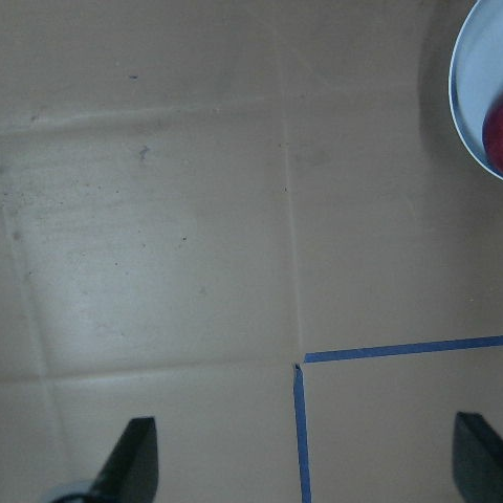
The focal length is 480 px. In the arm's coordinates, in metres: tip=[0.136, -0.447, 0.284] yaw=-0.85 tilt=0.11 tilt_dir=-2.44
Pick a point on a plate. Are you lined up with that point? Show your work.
Plate: pixel (496, 58)
Going straight down, the gripper lands at: (280, 252)
Gap right in the picture ≈ 0.177 m
Gap up in the picture ≈ 0.162 m
Picture right, in the arm's axes = (cos(yaw), sin(yaw)) = (cos(-0.85), sin(-0.85)) = (0.660, -0.751)
Picture up, in the arm's axes = (-sin(yaw), cos(yaw)) = (0.751, 0.660)
Move = gap right × picture right + gap up × picture up = 0.177 × (0.660, -0.751) + 0.162 × (0.751, 0.660) = (0.238, -0.026) m
New position = tip + move = (0.136, -0.447) + (0.238, -0.026) = (0.374, -0.473) m
Length of the move = √(0.238² + (-0.026)²) = 0.239 m
Lined up (within 0.02 m)? 0.239 ≥ 0.02, so no
